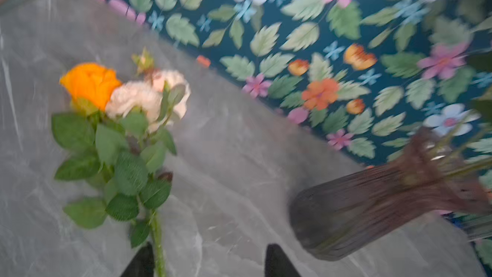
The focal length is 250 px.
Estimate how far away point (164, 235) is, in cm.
30.3
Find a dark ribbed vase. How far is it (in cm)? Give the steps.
Pixel: (343, 212)
Opposite edges: (290, 221), (442, 174)
Size in pixels = sqrt((442 - 290)^2 + (221 - 174)^2) = 159 px
Physical size ≈ 20.9 cm
Distance = focal length * physical size / size in pixels = 250 * 20.9 / 159 = 32.9 cm
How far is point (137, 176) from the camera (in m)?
0.298
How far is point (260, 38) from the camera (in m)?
0.493
